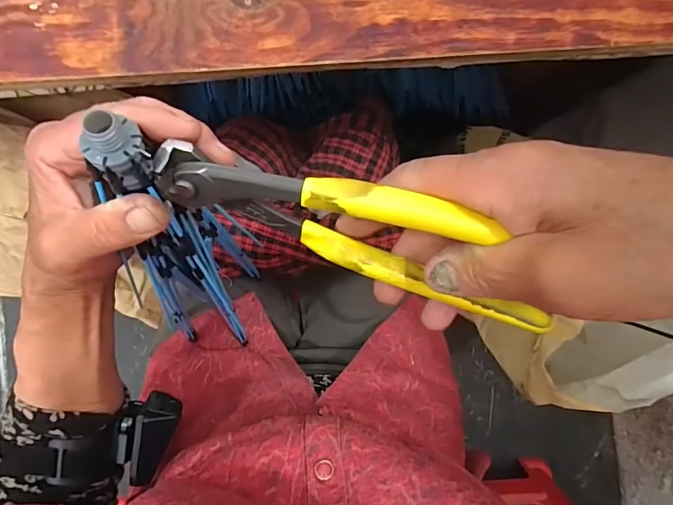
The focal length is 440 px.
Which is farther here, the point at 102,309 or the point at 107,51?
the point at 107,51

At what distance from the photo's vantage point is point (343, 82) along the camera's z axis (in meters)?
0.871

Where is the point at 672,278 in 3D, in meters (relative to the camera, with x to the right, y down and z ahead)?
(0.099, 0.008, 0.130)

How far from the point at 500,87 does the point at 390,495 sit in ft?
2.861

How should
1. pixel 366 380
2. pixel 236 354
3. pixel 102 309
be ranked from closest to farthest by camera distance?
pixel 102 309 < pixel 366 380 < pixel 236 354

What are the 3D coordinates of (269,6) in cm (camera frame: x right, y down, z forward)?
(-5.1, -18.4, 33.0)

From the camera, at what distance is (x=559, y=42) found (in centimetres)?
34.9

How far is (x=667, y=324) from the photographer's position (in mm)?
507

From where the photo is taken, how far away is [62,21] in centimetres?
31.9

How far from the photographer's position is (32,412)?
0.285 m

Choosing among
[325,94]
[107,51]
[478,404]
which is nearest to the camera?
[107,51]

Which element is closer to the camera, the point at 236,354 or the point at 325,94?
the point at 236,354

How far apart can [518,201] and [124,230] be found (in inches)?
6.53

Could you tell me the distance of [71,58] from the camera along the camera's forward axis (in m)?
0.318

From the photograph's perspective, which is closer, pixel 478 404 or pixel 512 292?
pixel 512 292

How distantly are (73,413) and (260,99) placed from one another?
72.1 cm

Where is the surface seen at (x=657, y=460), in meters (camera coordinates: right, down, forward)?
(0.725, 0.470, 0.994)

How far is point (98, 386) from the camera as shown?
0.999 feet

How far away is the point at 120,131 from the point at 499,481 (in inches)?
44.73

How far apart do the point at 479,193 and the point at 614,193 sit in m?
0.042

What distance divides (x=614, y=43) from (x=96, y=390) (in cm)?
46.8

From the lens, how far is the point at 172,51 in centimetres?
32.4

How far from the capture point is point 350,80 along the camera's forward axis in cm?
89.3
